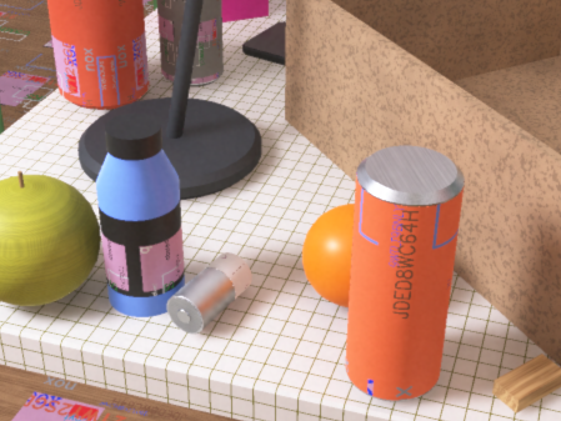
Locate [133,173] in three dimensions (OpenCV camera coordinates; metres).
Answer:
(-0.079, -0.020, 0.531)

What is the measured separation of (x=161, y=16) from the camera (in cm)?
80.5

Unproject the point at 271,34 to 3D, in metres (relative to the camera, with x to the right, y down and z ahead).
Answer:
(-0.008, -0.166, 0.909)

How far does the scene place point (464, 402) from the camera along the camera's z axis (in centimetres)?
51.7

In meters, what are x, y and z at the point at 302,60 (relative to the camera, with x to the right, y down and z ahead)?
(0.017, -0.114, 0.730)

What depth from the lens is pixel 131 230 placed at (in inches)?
21.42

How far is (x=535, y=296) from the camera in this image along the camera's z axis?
0.545 meters

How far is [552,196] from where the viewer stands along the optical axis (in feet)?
1.666

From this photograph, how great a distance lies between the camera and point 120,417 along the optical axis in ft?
5.216

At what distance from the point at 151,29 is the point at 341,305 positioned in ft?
1.500

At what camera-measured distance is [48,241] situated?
547mm

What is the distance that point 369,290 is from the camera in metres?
0.481

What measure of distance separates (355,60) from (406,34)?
14.9 cm

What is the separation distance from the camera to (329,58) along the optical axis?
2.270 feet
